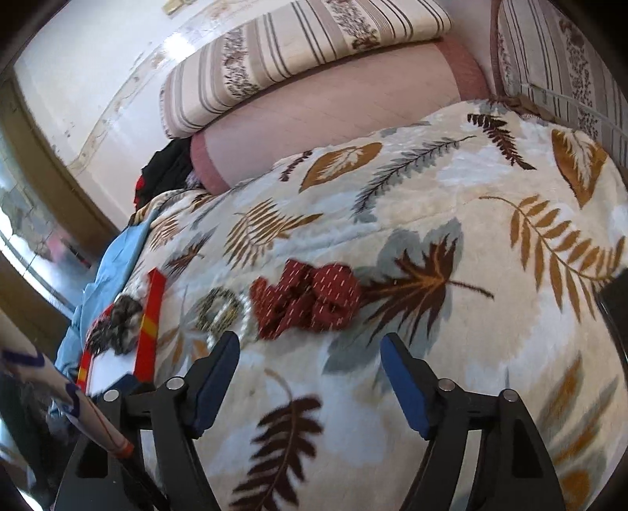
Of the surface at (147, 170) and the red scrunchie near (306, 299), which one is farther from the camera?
Of the red scrunchie near (306, 299) and the surface at (147, 170), the one sitting further away is the surface at (147, 170).
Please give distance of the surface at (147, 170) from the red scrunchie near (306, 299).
Measured in 3D, the distance from the surface at (147, 170) to the red scrunchie near (306, 299) is 94.3 cm.
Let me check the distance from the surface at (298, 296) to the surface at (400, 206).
The distance separating the surface at (298, 296) and the surface at (400, 206) is roughly 15.3 cm.
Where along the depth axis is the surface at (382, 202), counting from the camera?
The camera is separated from the surface at (382, 202) by 26.5 cm.
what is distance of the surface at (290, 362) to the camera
The distance from the camera to the surface at (290, 362) is 19.1 cm.
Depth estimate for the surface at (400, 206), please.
In this image, the depth of the surface at (400, 206) is roughly 24.8 cm.
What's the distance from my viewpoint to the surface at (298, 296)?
The distance from the camera to the surface at (298, 296) comes out to 19.0 cm.
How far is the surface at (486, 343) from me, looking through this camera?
The photo places the surface at (486, 343) at a depth of 12.7 cm.
